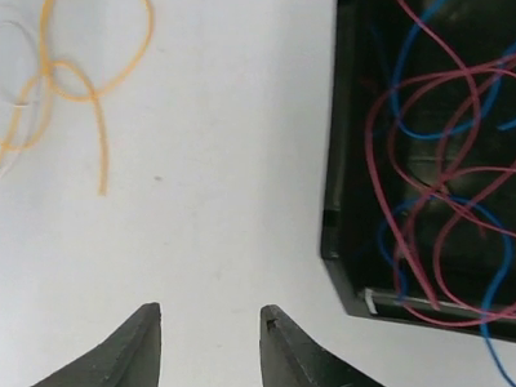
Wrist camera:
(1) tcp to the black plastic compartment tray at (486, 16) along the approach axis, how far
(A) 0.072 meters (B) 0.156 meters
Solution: B
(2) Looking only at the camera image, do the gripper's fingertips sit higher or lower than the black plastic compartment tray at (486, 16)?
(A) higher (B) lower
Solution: B
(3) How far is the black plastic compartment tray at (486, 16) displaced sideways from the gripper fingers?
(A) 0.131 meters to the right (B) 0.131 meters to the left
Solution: A
